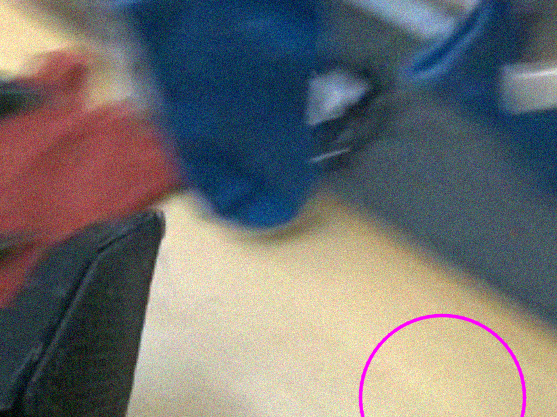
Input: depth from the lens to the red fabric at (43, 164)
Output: About 44.3 centimetres
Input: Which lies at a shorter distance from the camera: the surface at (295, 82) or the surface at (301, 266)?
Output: The surface at (295, 82)
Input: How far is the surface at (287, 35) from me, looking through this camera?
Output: About 27.5 centimetres
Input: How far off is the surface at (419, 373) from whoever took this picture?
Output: About 31.6 centimetres
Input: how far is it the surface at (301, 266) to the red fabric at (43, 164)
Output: About 21.3 centimetres
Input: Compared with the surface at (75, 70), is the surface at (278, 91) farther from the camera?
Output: No
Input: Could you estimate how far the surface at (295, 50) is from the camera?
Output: About 27.8 centimetres
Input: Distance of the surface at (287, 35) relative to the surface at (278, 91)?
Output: About 3.2 centimetres
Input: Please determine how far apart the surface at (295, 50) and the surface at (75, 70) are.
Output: About 26.5 centimetres
